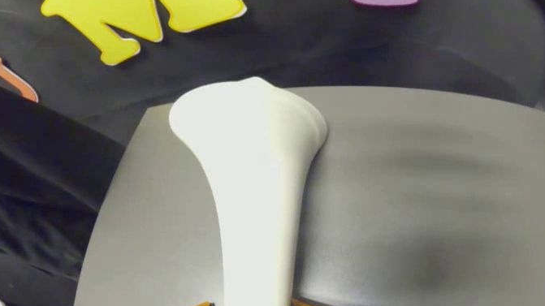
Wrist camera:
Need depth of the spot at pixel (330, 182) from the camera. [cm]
22.4 cm
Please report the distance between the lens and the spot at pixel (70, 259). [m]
0.245 m
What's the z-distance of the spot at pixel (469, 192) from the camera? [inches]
7.2 in
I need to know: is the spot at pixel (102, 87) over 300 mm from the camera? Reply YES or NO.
YES
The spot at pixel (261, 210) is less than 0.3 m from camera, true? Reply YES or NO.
YES
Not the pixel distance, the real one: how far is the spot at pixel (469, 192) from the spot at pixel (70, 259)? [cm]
45.7 cm
